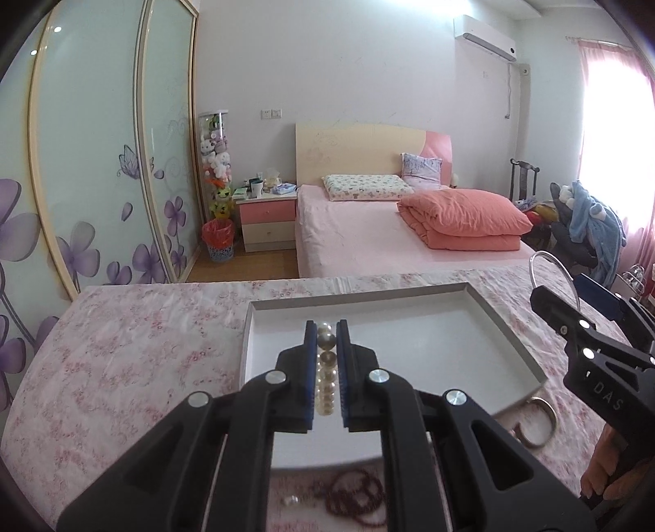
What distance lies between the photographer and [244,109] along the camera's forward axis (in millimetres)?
1708

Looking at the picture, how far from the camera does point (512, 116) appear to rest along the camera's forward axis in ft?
6.400

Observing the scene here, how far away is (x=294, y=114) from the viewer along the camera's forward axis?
1.805 meters

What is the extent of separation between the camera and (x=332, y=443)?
0.185 meters

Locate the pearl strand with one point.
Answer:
(326, 370)

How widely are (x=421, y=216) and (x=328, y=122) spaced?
3.838 feet

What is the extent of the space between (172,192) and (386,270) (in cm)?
147.8

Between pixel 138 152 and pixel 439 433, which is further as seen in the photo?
pixel 138 152

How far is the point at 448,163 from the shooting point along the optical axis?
2.074m

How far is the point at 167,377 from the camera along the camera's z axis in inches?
9.05

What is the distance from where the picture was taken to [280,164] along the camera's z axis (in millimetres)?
2009

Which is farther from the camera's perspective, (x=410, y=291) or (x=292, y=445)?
(x=410, y=291)

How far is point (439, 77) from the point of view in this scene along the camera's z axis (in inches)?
67.64

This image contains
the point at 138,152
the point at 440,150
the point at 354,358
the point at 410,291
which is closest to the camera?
the point at 354,358

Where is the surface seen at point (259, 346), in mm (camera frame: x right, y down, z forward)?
(-80, 95, 282)

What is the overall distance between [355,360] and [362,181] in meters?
1.918

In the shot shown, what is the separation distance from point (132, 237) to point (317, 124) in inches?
63.10

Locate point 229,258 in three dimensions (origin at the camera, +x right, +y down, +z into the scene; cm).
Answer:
(-77.0, -6.9, 188.5)
